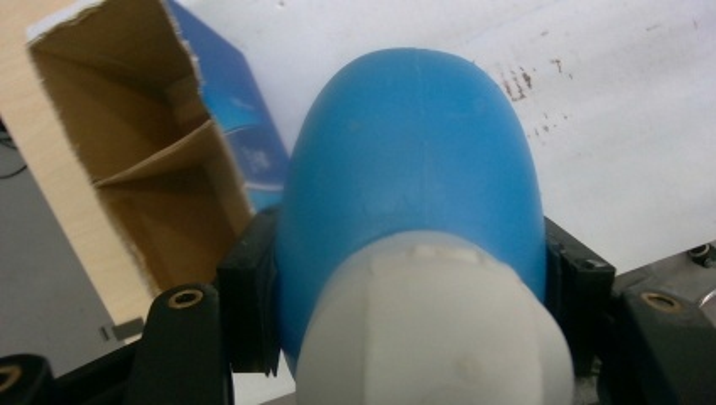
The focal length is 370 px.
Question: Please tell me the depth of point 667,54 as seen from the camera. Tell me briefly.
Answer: The depth is 14.5 inches.

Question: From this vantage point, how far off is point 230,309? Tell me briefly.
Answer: I'd estimate 2.9 inches.

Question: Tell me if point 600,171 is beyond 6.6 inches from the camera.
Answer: yes

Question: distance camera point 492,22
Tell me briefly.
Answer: About 14.7 inches.

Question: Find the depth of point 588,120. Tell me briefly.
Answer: Around 15.1 inches.

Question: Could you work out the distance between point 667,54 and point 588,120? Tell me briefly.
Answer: That's roughly 3.8 inches.

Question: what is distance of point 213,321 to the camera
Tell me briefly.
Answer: That's 2.5 inches.

